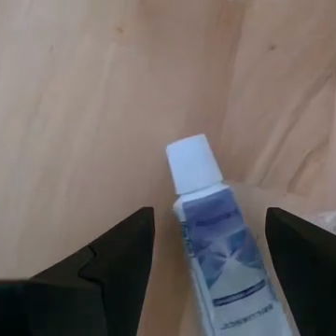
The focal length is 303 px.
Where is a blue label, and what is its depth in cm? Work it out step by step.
Pixel: (208, 245)
Edge pixels: (197, 258), (250, 234)
Size in the image = sqrt((250 - 197)**2 + (258 - 234)**2) = 58 px
True size ~ 2.0 cm
Depth = focal length * true size / size in the image = 303 * 2.0 / 58 = 10.4 cm
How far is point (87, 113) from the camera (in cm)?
12.0
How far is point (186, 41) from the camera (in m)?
0.13
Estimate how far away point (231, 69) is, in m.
0.13
